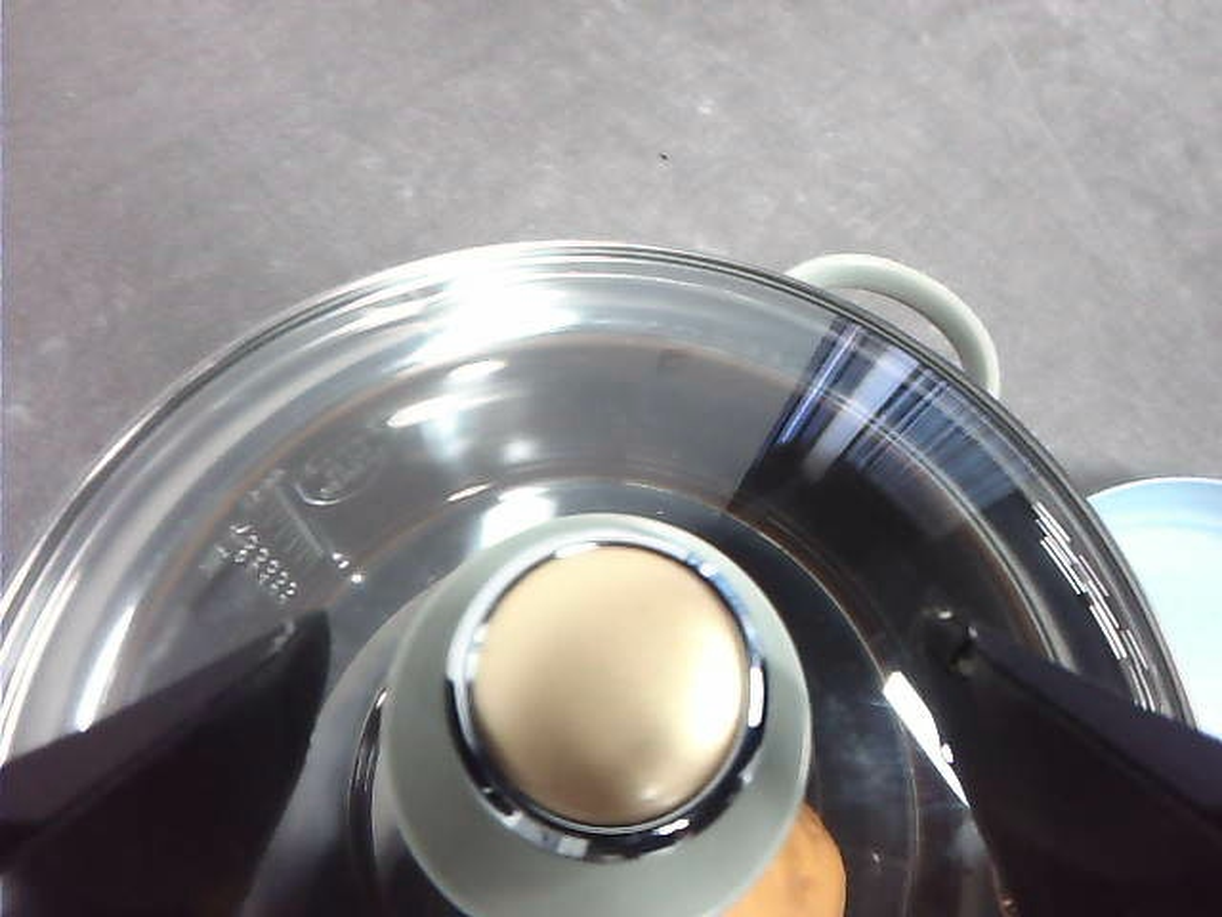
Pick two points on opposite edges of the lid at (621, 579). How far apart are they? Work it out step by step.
True size ≈ 23.5 cm
Edge pixels: (16, 579), (1127, 579)
Size in pixels = 1127 - 16 = 1111 px
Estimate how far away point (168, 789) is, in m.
0.092
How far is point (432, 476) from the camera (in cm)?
24.0
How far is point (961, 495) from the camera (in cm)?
21.5
